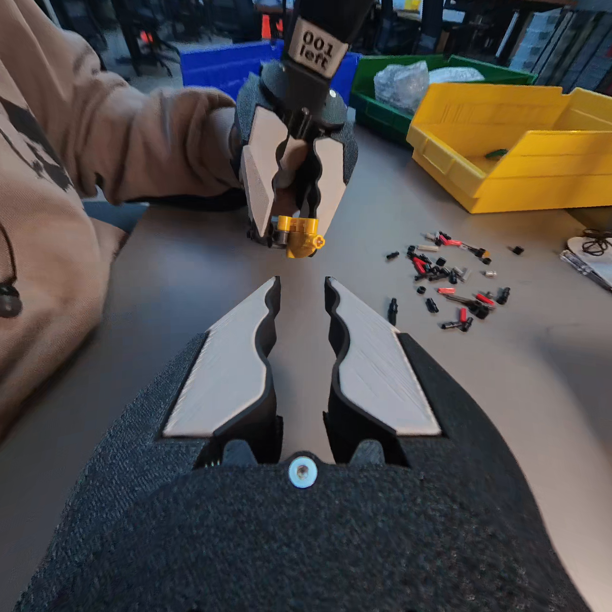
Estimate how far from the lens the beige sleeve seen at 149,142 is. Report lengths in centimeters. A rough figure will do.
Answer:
About 27 centimetres.
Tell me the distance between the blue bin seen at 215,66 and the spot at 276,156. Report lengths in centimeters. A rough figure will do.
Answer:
About 47 centimetres.
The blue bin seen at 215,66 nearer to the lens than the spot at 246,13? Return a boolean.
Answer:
True
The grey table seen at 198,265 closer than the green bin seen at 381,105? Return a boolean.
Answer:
True
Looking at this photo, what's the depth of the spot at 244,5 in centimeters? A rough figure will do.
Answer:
About 214 centimetres.
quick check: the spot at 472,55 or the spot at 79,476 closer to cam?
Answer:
The spot at 79,476.
